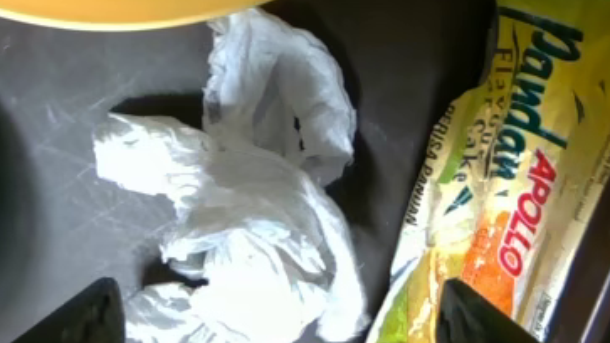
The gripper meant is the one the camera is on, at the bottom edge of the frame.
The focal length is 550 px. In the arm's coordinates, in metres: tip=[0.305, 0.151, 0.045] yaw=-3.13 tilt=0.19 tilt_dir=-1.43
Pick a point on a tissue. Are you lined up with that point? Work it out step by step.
Tissue: at (246, 239)
Spot straight below the gripper: (277, 244)
Offset right in the image ≈ -0.007 m
Offset up in the image ≈ 0.000 m
Image right, in the arm's axes = (cos(yaw), sin(yaw)) = (cos(-3.13), sin(-3.13)) = (-1.000, -0.012)
Image up, in the arm's axes = (-sin(yaw), cos(yaw)) = (0.012, -1.000)
Move = offset right · image right + offset up · image up = -0.007 · (-1.000, -0.012) + 0.000 · (0.012, -1.000) = (0.007, 0.000) m
New position = tip + move = (0.305, 0.151) + (0.007, 0.000) = (0.312, 0.151) m
Length of the move = √(0.007² + 0.000²) = 0.007 m
Lined up (within 0.02 m)? 0.007 < 0.02, so yes
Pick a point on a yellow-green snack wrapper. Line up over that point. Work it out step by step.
Yellow-green snack wrapper: at (530, 163)
Spot straight below the gripper: (277, 244)
Offset right in the image ≈ 0.059 m
Offset up in the image ≈ 0.018 m
Image right, in the arm's axes = (cos(yaw), sin(yaw)) = (cos(-3.13), sin(-3.13)) = (-1.000, -0.012)
Image up, in the arm's axes = (-sin(yaw), cos(yaw)) = (0.012, -1.000)
Move = offset right · image right + offset up · image up = 0.059 · (-1.000, -0.012) + 0.018 · (0.012, -1.000) = (-0.059, -0.019) m
New position = tip + move = (0.305, 0.151) + (-0.059, -0.019) = (0.246, 0.132) m
Length of the move = √((-0.059)² + (-0.019)²) = 0.062 m
Lined up to begin with (within 0.02 m)? 0.062 ≥ 0.02, so no
